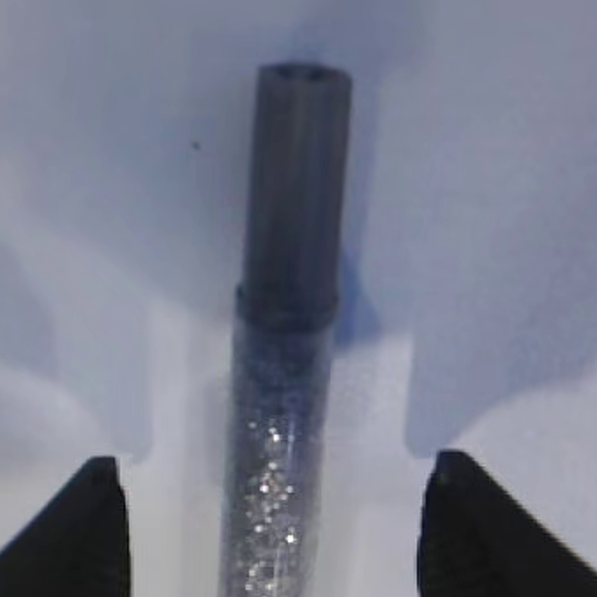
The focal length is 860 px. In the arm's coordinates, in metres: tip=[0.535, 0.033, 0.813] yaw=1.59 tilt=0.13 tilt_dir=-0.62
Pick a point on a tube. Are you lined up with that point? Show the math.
Tube: at (278, 578)
Where the gripper would land: (272, 451)
Error right in the image ≈ 0.002 m
Error up in the image ≈ -0.024 m
Image right, in the arm's axes = (cos(yaw), sin(yaw)) = (cos(1.59), sin(1.59)) = (-0.019, 1.000)
Image up, in the arm's axes = (-sin(yaw), cos(yaw)) = (-1.000, -0.019)
Move = error right × image right + error up × image up = 0.002 × (-0.019, 1.000) + (-0.024) × (-1.000, -0.019) = (0.024, 0.002) m
New position = tip + move = (0.535, 0.033) + (0.024, 0.002) = (0.559, 0.035) m
Length of the move = √(0.024² + 0.002²) = 0.024 m
Lined up (within 0.02 m)? 0.024 ≥ 0.02, so no
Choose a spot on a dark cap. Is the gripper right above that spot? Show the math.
Dark cap: at (292, 191)
Where the gripper would land: (272, 451)
Error right in the image ≈ 0.003 m
Error up in the image ≈ 0.040 m
Image right, in the arm's axes = (cos(yaw), sin(yaw)) = (cos(1.59), sin(1.59)) = (-0.019, 1.000)
Image up, in the arm's axes = (-sin(yaw), cos(yaw)) = (-1.000, -0.019)
Move = error right × image right + error up × image up = 0.003 × (-0.019, 1.000) + 0.040 × (-1.000, -0.019) = (-0.040, 0.002) m
New position = tip + move = (0.535, 0.033) + (-0.040, 0.002) = (0.495, 0.035) m
Length of the move = √((-0.040)² + 0.002²) = 0.040 m
Lined up (within 0.02 m)? 0.040 ≥ 0.02, so no
